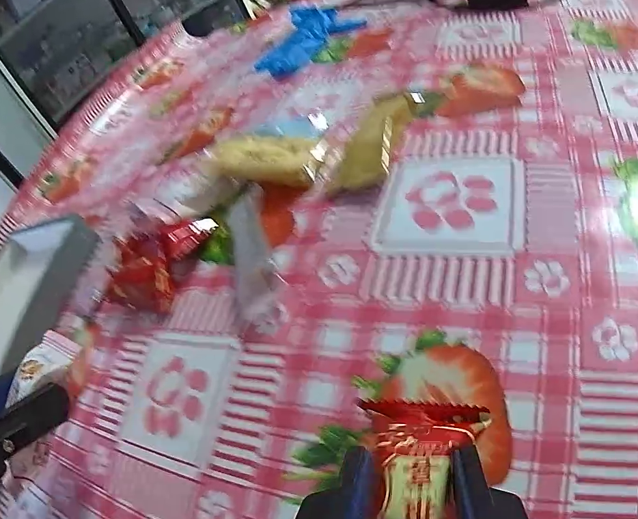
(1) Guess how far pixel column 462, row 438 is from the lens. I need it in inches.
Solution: 4.3 inches
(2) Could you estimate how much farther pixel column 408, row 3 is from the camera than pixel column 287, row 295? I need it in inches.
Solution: 9.6 inches
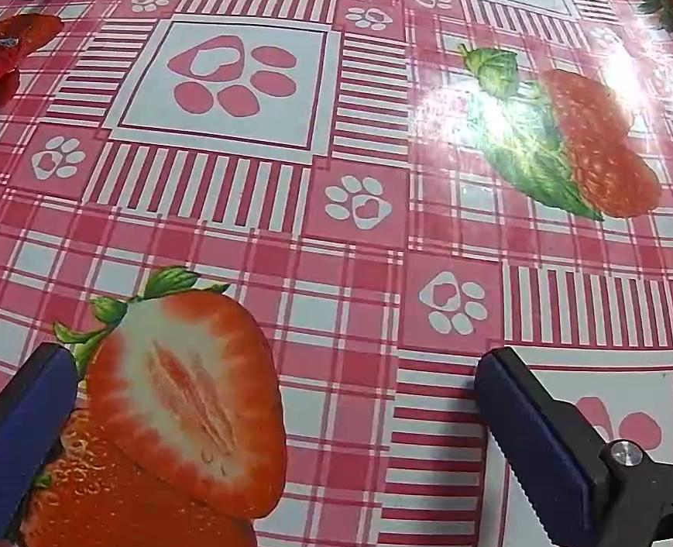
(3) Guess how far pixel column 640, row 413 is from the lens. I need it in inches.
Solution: 4.6 inches
